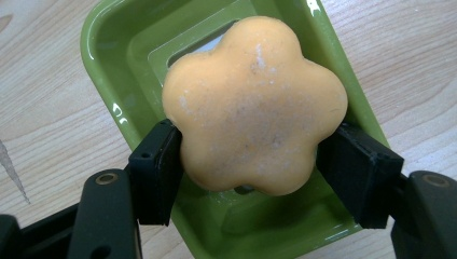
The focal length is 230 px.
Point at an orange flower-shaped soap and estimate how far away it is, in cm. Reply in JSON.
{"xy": [255, 101], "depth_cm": 7.1}
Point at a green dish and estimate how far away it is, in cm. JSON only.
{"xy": [140, 33], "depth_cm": 11.4}
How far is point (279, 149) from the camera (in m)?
0.074
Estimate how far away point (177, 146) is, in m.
0.081
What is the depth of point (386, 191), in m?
0.067
